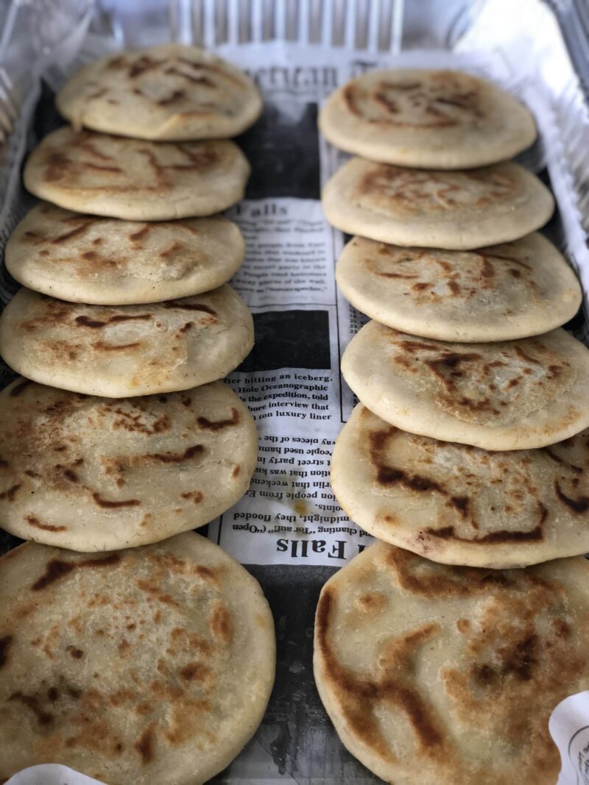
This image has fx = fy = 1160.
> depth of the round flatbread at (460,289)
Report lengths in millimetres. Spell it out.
Five hundred eighty-two millimetres
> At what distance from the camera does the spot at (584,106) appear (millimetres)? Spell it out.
Six hundred eighty-six millimetres
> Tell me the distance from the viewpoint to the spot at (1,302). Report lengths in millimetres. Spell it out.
Five hundred eighty-seven millimetres
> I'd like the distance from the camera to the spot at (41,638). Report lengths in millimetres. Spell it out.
Four hundred ninety-four millimetres
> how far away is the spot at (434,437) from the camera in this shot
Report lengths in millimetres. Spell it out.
Five hundred thirty-one millimetres
